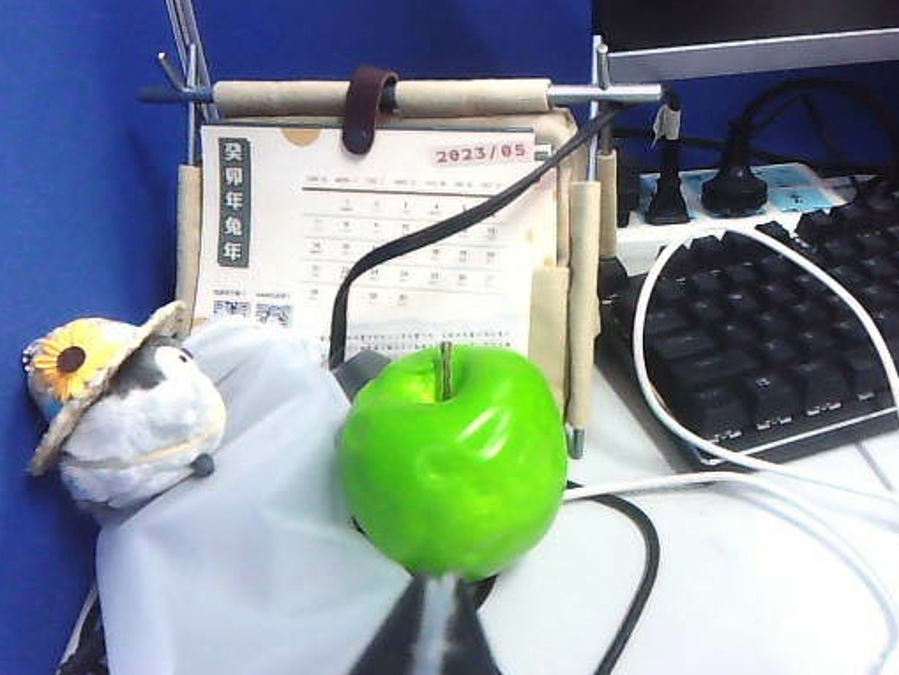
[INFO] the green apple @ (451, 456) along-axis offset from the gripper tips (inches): 5.1
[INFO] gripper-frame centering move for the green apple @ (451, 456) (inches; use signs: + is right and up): [-0.5, -3.8]
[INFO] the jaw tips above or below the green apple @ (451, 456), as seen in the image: below
